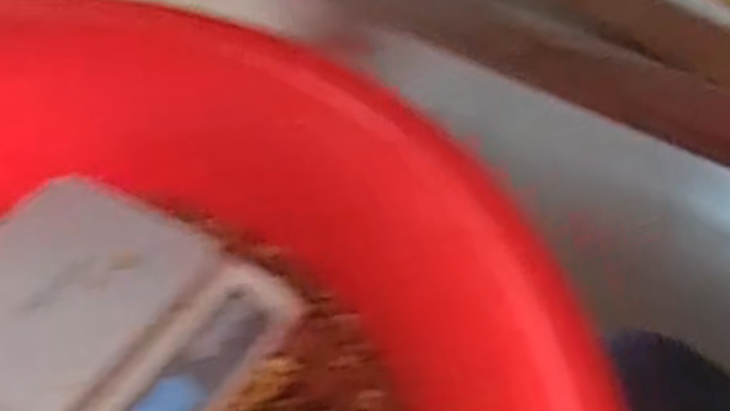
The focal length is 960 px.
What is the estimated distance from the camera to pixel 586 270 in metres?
1.25

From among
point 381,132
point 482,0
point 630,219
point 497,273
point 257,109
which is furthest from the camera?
point 630,219

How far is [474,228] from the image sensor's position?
0.51 meters

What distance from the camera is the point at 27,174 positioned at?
26.88 inches

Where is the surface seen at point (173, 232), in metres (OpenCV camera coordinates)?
(-0.113, 0.015, 0.609)

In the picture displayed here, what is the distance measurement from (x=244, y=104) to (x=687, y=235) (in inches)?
29.80

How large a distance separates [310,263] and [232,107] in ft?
0.39

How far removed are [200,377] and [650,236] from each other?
0.79 meters

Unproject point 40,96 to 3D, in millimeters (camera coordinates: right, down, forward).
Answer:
(-204, -71, 653)

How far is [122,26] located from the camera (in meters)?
0.60

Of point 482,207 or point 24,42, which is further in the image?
point 24,42

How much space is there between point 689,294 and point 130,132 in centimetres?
79.8

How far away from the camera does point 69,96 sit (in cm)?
64.8

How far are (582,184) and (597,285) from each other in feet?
0.45

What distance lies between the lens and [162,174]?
674 mm

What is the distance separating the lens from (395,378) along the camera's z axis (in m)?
0.61

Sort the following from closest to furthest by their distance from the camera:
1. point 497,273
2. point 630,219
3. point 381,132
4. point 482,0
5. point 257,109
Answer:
point 482,0, point 497,273, point 381,132, point 257,109, point 630,219

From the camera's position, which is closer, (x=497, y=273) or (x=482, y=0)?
(x=482, y=0)

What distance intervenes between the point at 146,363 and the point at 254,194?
0.14 meters

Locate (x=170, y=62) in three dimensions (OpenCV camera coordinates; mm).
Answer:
(-117, -88, 612)

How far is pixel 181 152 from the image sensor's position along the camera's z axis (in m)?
0.66

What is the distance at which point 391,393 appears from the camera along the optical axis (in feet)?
2.01

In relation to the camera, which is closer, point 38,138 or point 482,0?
point 482,0
